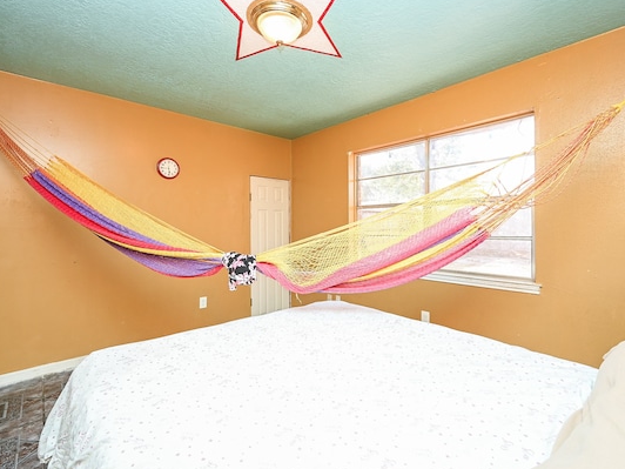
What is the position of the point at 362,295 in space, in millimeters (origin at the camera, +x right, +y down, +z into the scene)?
(494, 589, 2915)

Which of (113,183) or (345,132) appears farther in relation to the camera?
(345,132)

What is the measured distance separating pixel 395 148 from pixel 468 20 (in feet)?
4.11

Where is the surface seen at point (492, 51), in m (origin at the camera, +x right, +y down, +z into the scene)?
(1.11, -1.13, 1.78)

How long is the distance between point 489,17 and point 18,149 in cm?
283

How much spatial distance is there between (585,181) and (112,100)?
11.3 feet

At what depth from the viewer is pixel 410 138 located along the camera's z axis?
8.27ft

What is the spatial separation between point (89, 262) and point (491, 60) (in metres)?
3.28

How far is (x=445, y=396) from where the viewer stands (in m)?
0.93

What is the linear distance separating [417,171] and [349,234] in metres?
1.18

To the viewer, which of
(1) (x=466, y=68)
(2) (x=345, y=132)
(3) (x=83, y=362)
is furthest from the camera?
(2) (x=345, y=132)

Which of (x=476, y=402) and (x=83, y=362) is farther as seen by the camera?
(x=83, y=362)

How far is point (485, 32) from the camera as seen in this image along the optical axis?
1602 millimetres

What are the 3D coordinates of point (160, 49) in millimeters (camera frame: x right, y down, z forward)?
(-908, -1111, 1824)

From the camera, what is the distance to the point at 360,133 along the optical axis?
9.52 ft

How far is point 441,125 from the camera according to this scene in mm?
2312

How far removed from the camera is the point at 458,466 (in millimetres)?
657

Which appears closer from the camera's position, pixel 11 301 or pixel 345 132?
pixel 11 301

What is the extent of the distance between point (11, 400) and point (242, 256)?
1724 mm

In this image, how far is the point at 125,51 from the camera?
185 cm

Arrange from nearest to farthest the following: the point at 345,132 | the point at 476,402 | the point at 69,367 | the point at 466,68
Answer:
the point at 476,402
the point at 466,68
the point at 69,367
the point at 345,132

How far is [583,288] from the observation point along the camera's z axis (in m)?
1.69

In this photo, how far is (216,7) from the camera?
1465 millimetres
